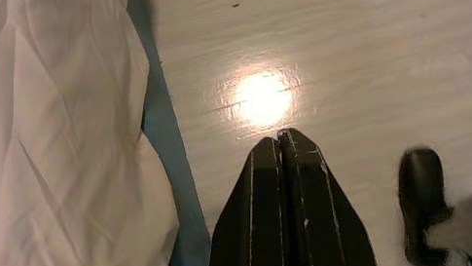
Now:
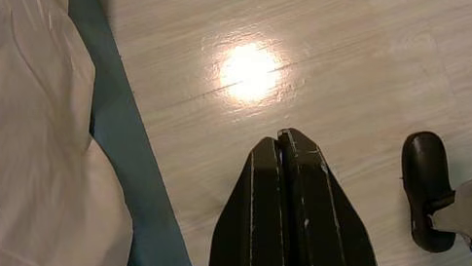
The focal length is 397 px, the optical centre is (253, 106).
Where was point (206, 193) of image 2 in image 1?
hidden
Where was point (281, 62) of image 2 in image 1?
[313, 77]
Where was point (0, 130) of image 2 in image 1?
[82, 105]
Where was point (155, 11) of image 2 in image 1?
[196, 20]
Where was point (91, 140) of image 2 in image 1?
[142, 134]
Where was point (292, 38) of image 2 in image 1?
[329, 53]
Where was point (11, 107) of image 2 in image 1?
[89, 87]
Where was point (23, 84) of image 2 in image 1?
[98, 68]
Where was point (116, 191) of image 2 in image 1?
[165, 184]
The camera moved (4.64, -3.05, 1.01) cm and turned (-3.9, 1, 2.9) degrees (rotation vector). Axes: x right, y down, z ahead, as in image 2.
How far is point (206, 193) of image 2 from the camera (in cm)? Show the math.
Match in image 1: hidden, so can't triangulate
Depth ≈ 65.8 cm
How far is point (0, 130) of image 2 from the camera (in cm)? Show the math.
Match in image 1: (82, 105)
Lens distortion: small
With the camera's turn undone = (82, 105) rotated by (3.9, -1, -2.9) degrees = (73, 87)
Parallax in x = 73 - 0 = 73 px
Pixels from centre = 73 - 253 = -180 px
Depth = (focal length * move right - pixels from centre * move ahead) / parallax = (397 * 4.64 - (-180) * 1.01) / 73 = (1842.08 - (-181.8)) / 73 = 2023.88 / 73 = 27.7 cm
